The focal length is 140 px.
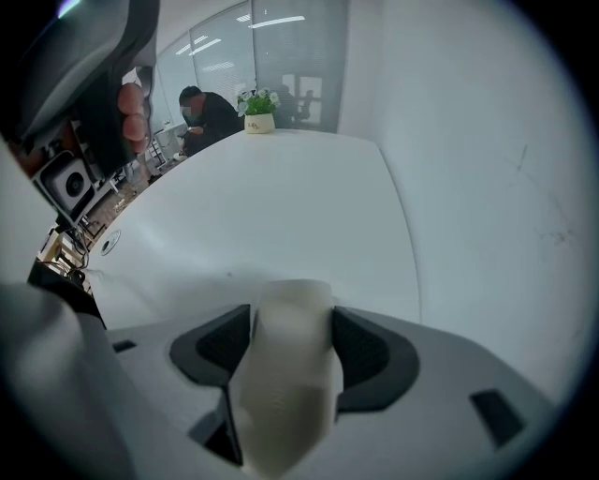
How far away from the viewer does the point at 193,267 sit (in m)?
0.13

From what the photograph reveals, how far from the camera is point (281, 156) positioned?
30.1 cm

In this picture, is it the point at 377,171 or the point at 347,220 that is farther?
the point at 377,171

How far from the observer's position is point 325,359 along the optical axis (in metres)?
0.08

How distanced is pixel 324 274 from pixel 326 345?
0.06 meters

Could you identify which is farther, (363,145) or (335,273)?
(363,145)

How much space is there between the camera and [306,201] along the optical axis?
0.631 feet

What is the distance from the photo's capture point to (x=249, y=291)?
0.12 meters

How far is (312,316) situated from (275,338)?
2.6 centimetres

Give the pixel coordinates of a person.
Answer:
(205, 113)

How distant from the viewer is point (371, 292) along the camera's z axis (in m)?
0.11

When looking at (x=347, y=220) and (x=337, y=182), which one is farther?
(x=337, y=182)

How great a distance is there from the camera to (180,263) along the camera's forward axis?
0.13 m

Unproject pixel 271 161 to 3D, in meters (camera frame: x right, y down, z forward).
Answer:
(-0.056, -0.167, 0.280)

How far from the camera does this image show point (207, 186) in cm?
22.5

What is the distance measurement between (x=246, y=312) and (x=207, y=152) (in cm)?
49.3

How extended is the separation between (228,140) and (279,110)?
111.4cm

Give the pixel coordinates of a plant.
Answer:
[260, 101]

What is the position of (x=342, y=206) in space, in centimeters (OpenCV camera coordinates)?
(6.0, -4.5, 18.7)
